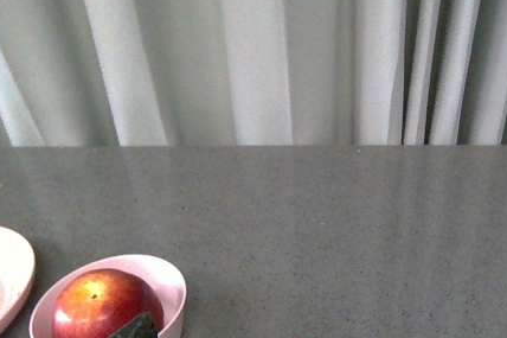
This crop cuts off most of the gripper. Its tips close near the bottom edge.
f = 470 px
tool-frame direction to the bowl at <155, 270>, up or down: down
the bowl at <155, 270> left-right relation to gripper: left
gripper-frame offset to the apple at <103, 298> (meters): 0.160 to the left, 0.149 down and 0.190 forward
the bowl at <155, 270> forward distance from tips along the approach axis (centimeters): 26.4
